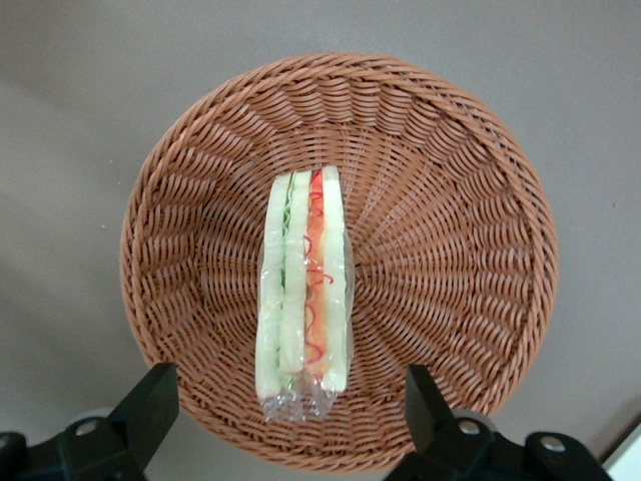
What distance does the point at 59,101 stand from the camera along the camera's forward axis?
0.296 meters

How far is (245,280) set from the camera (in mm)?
306

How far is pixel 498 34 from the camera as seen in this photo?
276 mm

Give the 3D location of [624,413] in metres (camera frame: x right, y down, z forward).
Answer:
(0.257, 0.143, 0.330)

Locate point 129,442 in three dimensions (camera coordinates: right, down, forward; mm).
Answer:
(-56, 57, 112)

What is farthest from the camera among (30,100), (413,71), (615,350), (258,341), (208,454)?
(208,454)

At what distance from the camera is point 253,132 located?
27.5 centimetres

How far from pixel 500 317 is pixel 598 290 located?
10.0cm

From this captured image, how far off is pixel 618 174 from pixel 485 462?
29.0 centimetres

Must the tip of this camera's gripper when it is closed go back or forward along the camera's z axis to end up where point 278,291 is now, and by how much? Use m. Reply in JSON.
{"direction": "forward", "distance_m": 0.058}

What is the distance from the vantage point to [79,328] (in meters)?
0.333

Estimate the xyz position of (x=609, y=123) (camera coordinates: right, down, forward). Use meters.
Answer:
(0.211, -0.090, 0.285)

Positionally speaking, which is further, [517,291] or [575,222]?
[575,222]

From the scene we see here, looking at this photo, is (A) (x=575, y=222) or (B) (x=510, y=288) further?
(A) (x=575, y=222)

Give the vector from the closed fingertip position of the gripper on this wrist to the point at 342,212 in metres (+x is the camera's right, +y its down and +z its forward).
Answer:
(0.024, -0.073, 0.084)

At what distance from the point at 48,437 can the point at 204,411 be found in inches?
7.37

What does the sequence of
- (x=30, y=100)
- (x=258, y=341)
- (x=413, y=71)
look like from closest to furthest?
(x=258, y=341) < (x=413, y=71) < (x=30, y=100)

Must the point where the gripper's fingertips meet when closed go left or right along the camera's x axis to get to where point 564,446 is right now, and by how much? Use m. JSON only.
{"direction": "right", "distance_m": 0.070}

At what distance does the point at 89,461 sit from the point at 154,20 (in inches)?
11.66

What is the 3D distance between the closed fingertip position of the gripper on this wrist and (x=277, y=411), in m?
0.048

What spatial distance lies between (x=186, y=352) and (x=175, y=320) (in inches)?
1.02

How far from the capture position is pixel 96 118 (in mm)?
298

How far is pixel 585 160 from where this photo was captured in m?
0.291

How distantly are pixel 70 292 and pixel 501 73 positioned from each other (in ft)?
1.260

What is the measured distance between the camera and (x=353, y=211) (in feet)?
0.957

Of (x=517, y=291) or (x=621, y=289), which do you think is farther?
(x=621, y=289)

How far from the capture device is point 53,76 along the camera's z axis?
292 mm
